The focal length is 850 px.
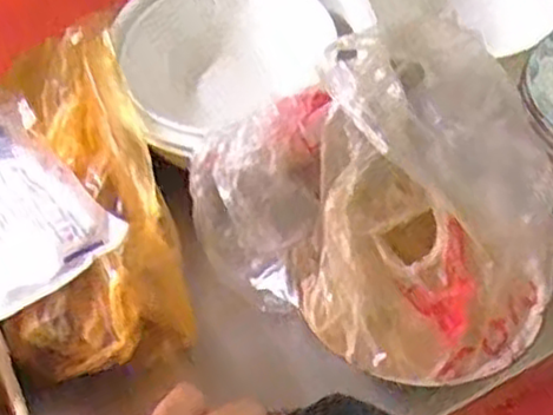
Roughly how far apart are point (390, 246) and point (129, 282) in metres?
0.21

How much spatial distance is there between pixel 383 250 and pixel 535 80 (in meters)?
0.20

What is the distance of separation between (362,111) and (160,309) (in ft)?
0.70

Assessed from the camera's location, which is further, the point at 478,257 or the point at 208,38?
the point at 208,38

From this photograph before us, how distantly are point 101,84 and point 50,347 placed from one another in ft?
0.84

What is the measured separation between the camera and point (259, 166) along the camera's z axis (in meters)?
0.65

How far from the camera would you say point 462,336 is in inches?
24.45

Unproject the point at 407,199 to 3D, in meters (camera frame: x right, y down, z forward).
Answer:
(0.101, -0.006, 0.657)

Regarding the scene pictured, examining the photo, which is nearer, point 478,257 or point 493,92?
point 478,257

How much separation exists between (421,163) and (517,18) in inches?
12.96

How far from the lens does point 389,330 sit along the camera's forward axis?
62.3 centimetres

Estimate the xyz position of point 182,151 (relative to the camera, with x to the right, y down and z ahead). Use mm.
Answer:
(-81, -48, 725)

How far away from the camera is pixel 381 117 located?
64.0 cm

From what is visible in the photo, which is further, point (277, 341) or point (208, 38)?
point (208, 38)

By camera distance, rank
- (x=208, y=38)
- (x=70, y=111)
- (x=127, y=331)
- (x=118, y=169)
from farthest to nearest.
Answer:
(x=208, y=38)
(x=70, y=111)
(x=118, y=169)
(x=127, y=331)

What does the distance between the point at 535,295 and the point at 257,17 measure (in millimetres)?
382

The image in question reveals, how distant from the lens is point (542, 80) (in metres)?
0.72

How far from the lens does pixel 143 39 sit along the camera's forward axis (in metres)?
0.83

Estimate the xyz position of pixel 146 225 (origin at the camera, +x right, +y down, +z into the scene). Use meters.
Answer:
(-0.102, 0.014, 0.663)

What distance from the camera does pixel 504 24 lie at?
2.932 ft

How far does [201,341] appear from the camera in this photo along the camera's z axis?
27.92 inches

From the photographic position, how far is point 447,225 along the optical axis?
2.066 ft

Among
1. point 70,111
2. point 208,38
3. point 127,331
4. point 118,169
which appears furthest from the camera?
point 208,38
